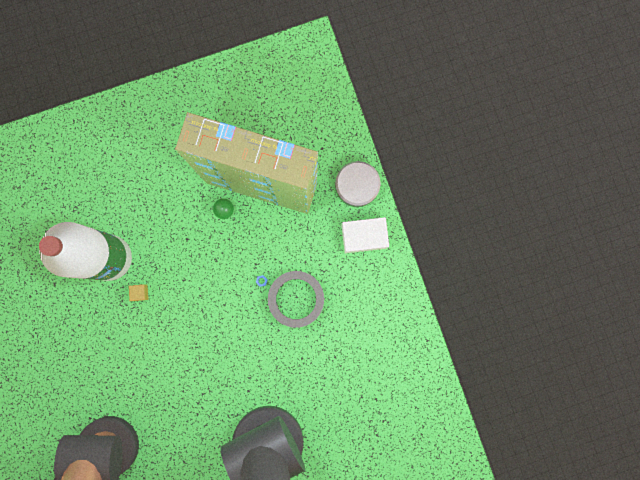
Prompt: Under 0.74 m from the camera, the ball at column 223, row 208? (Y/N)
Response: N

Prompt: I'm trying to figure out if the cube at column 138, row 292 or pixel column 450, row 343 is closer to the camera. Which?
Response: The cube at column 138, row 292

Prompt: Find the distance between the box at column 249, row 162 and the camera.
Response: 1.06 m

Prompt: Which is nearer in depth, pixel column 342, row 184 or pixel column 264, row 145?
Response: Pixel column 264, row 145

Prompt: Can you tell how far pixel column 127, row 399 is from the camera?
Response: 1.35 m

Prompt: So how far is pixel column 127, row 399 from the box at column 249, row 162?
Response: 0.57 m

Prompt: Need the farther of pixel column 310, row 136 and pixel column 70, row 260 from the camera.
Response: Pixel column 310, row 136

Prompt: Depth estimate for pixel column 358, row 45, please.
Response: 2.30 m

